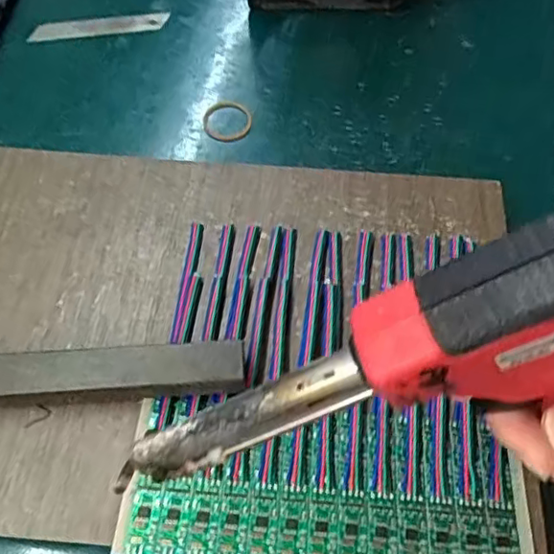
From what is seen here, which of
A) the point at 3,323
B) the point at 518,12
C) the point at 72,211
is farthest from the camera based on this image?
the point at 518,12

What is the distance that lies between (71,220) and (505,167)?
0.874 ft

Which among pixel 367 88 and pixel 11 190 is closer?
pixel 11 190

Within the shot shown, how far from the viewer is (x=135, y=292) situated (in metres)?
0.294

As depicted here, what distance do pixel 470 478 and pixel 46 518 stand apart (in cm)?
17.7

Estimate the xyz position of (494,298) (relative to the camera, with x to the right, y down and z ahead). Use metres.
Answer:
(0.056, 0.006, 0.151)

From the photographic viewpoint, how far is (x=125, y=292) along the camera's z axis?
0.294 metres

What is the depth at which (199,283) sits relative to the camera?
29.5cm

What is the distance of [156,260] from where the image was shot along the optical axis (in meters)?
0.302

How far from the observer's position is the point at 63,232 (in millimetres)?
310

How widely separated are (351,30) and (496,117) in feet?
0.411

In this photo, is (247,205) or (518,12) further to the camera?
(518,12)

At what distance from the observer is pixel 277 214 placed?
1.037 ft

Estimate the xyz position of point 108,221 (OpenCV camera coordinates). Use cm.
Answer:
(-9.0, -2.9, 31.5)

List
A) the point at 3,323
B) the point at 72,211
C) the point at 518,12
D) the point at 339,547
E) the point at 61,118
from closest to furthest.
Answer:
the point at 339,547 → the point at 3,323 → the point at 72,211 → the point at 61,118 → the point at 518,12

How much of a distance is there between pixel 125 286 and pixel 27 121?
0.164 metres

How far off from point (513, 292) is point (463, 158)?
0.254 m

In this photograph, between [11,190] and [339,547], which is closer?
[339,547]

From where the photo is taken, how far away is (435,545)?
23.5 centimetres

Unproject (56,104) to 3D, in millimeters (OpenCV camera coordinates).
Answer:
(-147, -115, 394)

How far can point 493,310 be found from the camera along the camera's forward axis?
15.0 centimetres

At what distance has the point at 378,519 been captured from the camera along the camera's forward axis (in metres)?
0.240

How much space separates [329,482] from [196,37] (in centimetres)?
32.9
